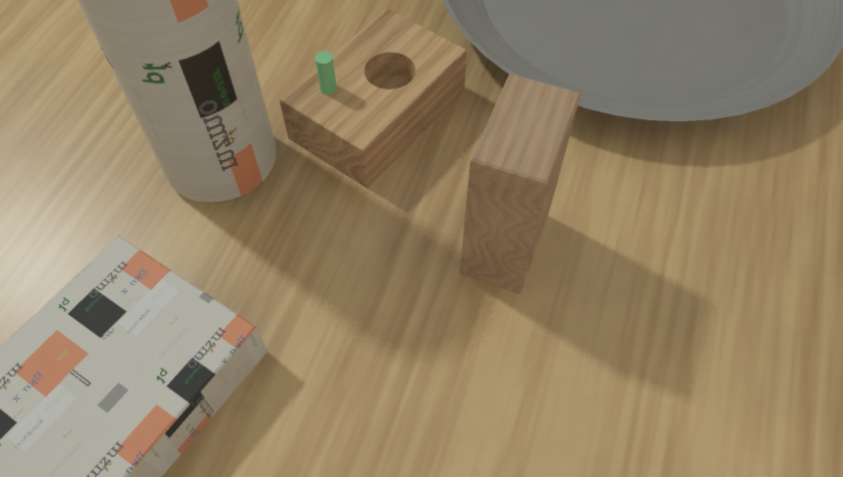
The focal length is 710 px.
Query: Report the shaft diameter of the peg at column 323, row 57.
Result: approx. 0.008m
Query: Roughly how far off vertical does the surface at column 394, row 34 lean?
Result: approx. 90°
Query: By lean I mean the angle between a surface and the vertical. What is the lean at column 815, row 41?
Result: approx. 57°
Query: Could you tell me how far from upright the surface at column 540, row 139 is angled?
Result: approx. 90°
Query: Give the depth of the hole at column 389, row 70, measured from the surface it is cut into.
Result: approx. 0.015m
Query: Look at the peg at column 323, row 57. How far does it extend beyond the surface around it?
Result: approx. 0.019m
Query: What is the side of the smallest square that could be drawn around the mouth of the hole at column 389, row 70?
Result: approx. 0.024m
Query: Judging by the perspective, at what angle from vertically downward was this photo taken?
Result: approx. 32°
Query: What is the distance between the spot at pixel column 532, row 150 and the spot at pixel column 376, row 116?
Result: approx. 0.100m
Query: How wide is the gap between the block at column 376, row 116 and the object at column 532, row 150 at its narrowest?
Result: approx. 0.049m
